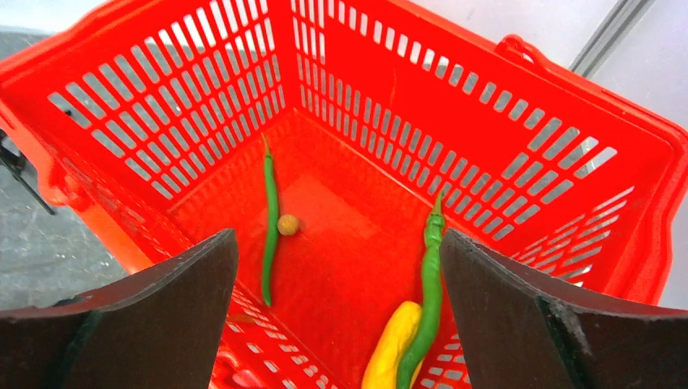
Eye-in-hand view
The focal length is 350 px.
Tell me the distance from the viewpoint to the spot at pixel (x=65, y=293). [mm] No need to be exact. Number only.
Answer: 424
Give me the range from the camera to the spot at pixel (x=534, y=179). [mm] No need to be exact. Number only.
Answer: 338
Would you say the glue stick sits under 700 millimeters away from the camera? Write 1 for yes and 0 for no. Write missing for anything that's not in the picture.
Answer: missing
